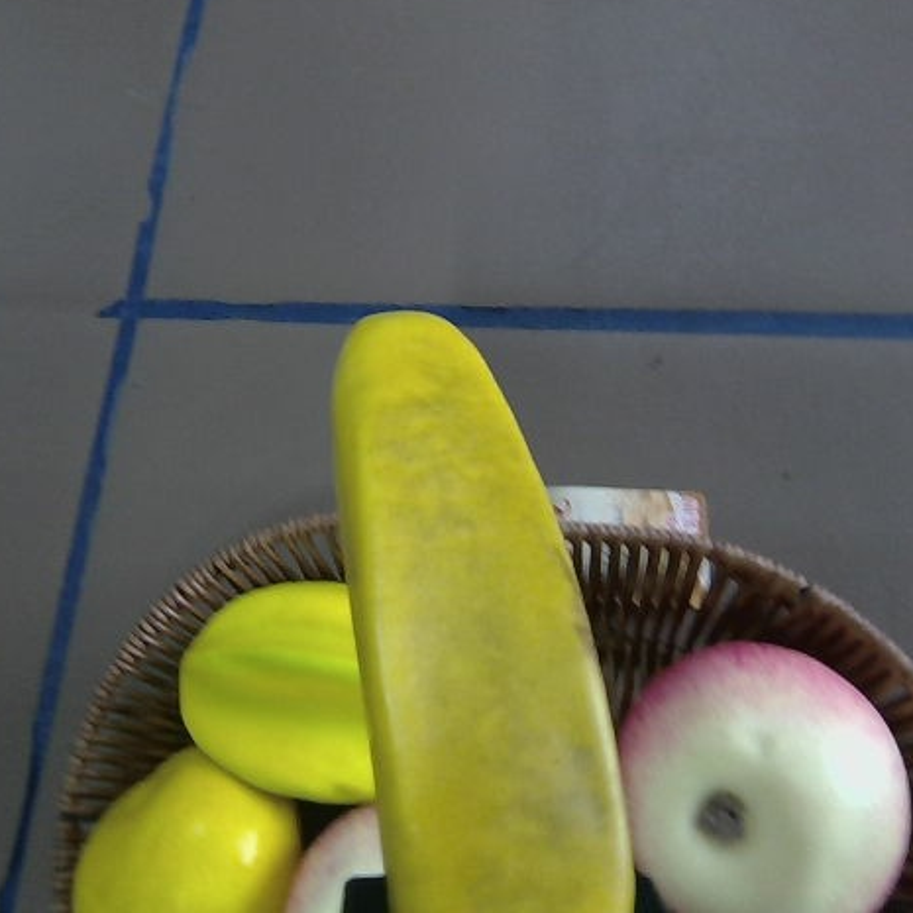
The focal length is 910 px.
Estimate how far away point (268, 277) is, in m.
0.420
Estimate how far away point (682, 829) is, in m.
0.247
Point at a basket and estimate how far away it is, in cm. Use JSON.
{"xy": [664, 593], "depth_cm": 31.2}
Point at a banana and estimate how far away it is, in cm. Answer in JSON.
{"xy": [499, 800], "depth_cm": 11.8}
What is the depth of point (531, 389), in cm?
37.5
